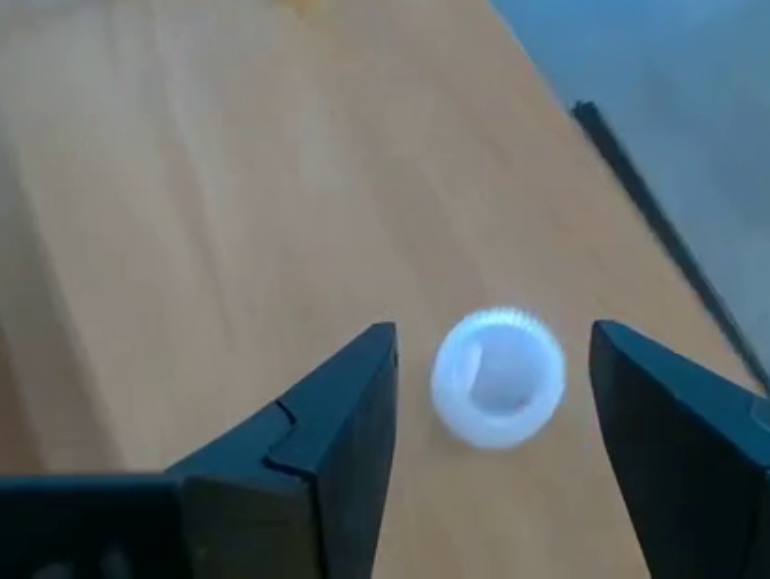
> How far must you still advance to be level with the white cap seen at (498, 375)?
About 29 millimetres, forward only.
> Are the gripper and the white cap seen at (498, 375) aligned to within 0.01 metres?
no
